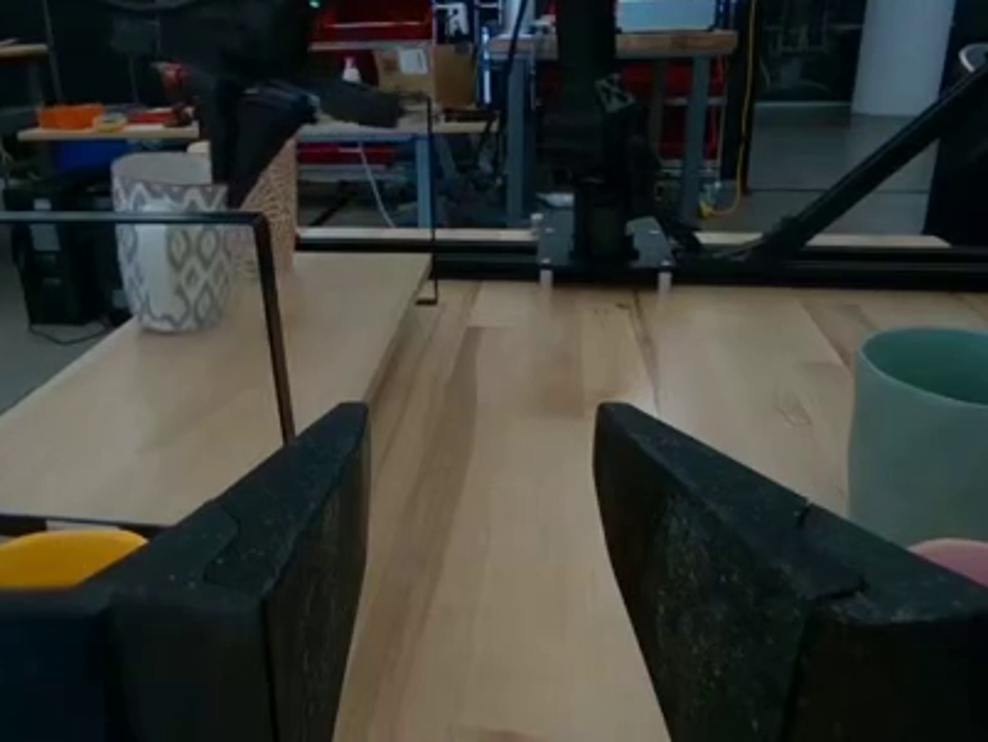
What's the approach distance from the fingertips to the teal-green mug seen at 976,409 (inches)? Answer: 6.9 in
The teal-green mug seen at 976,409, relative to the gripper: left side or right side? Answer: right
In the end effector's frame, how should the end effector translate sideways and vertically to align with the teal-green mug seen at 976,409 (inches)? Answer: right by 7.9 in; down by 3.3 in
